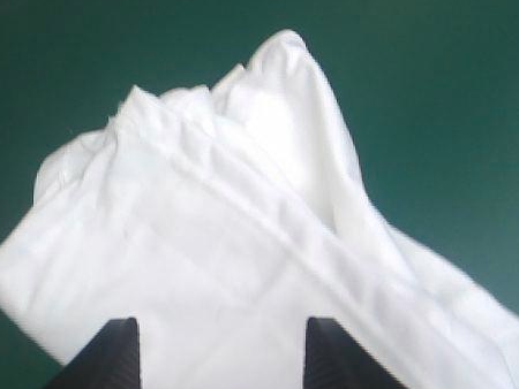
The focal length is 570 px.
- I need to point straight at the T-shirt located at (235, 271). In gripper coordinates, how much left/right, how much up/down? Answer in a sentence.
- Go 11 millimetres to the right and 62 millimetres down.
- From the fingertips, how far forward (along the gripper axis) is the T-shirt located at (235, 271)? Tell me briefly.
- Approximately 163 millimetres.
